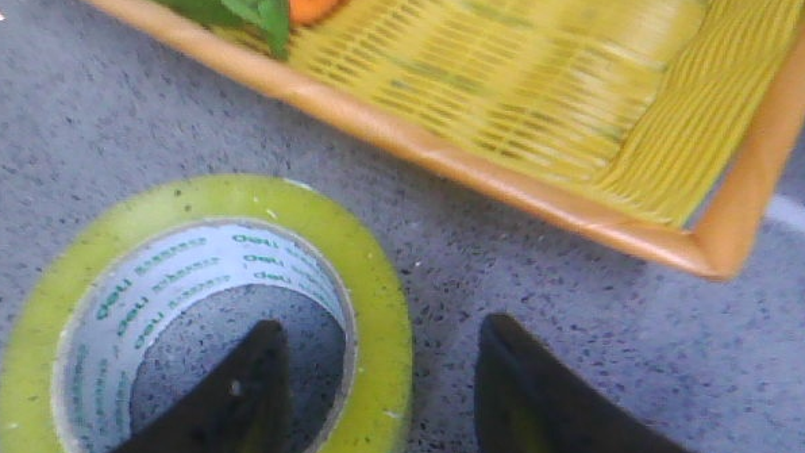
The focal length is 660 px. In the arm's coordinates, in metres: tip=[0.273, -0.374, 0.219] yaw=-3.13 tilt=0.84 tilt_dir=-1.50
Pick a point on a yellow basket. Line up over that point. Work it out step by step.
Yellow basket: pixel (601, 77)
Going straight down, the gripper lands at: (379, 441)
Offset right in the picture ≈ 0.085 m
Offset up in the picture ≈ 0.144 m
Picture right, in the arm's axes = (cos(yaw), sin(yaw)) = (cos(-3.13), sin(-3.13)) = (-1.000, -0.012)
Picture up, in the arm's axes = (-sin(yaw), cos(yaw)) = (0.012, -1.000)
Move = offset right × picture right + offset up × picture up = 0.085 × (-1.000, -0.012) + 0.144 × (0.012, -1.000) = (-0.083, -0.145) m
Goal = tip + move = (0.273, -0.374) + (-0.083, -0.145) = (0.190, -0.519) m
Length of the move = √((-0.083)² + (-0.145)²) = 0.167 m
Already lined up (within 0.02 m)? 0.167 ≥ 0.02, so no
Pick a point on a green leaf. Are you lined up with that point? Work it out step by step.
Green leaf: pixel (184, 0)
Going straight down, the gripper lands at: (379, 441)
Offset right in the picture ≈ -0.074 m
Offset up in the picture ≈ 0.156 m
Picture right, in the arm's axes = (cos(yaw), sin(yaw)) = (cos(-3.13), sin(-3.13)) = (-1.000, -0.012)
Picture up, in the arm's axes = (-sin(yaw), cos(yaw)) = (0.012, -1.000)
Move = offset right × picture right + offset up × picture up = -0.074 × (-1.000, -0.012) + 0.156 × (0.012, -1.000) = (0.076, -0.155) m
Goal = tip + move = (0.273, -0.374) + (0.076, -0.155) = (0.349, -0.529) m
Length of the move = √(0.076² + (-0.155)²) = 0.173 m
Lined up (within 0.02 m)? 0.173 ≥ 0.02, so no
